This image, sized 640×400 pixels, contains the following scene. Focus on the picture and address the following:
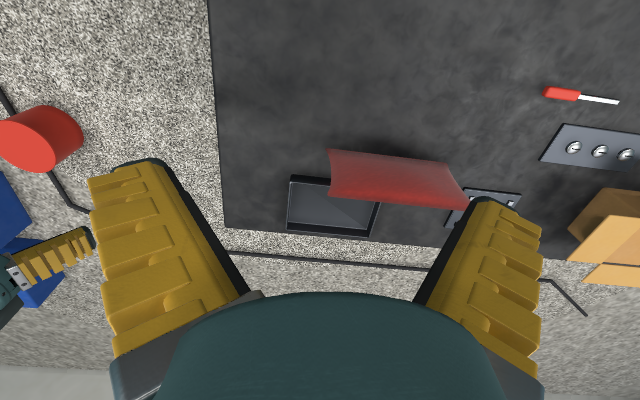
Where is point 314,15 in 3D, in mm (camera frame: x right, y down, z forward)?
(-9, -311, 486)

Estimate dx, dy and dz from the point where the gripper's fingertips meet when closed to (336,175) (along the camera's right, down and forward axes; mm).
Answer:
(30, -49, 419)

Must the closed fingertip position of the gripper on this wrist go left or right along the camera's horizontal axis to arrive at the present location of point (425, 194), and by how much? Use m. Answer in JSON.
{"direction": "right", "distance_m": 0.189}

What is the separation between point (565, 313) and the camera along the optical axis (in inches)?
100.50

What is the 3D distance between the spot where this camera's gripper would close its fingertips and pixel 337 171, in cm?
43.4

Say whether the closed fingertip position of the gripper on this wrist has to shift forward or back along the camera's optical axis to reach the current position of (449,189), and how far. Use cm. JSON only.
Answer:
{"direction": "forward", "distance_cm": 42.6}

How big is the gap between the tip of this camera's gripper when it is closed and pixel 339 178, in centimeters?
41.3

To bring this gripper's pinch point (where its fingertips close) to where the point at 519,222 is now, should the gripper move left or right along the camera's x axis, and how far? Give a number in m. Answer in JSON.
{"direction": "right", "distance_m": 0.068}

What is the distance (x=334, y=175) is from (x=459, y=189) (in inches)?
9.62

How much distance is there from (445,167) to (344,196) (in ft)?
0.90

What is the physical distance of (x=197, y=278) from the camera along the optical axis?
64 mm

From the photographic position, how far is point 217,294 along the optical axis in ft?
0.20

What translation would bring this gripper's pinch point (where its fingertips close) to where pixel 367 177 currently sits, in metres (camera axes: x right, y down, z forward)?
(0.086, -0.045, 0.412)

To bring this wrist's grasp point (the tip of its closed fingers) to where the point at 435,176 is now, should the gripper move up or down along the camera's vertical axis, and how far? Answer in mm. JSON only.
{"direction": "up", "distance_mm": 50}

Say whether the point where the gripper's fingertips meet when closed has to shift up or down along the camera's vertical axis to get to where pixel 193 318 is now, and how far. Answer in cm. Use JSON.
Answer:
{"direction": "down", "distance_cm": 2.0}

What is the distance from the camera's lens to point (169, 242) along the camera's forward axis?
7.1 centimetres

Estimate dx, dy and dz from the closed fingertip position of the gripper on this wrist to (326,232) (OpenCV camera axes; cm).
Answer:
(1.6, 8.0, 62.4)

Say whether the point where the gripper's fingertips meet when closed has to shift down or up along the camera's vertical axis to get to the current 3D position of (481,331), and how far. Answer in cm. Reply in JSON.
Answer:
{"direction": "down", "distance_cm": 2.5}

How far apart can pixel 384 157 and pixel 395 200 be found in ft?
0.45

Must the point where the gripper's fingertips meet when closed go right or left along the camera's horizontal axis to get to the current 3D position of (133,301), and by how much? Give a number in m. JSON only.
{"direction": "left", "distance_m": 0.038}
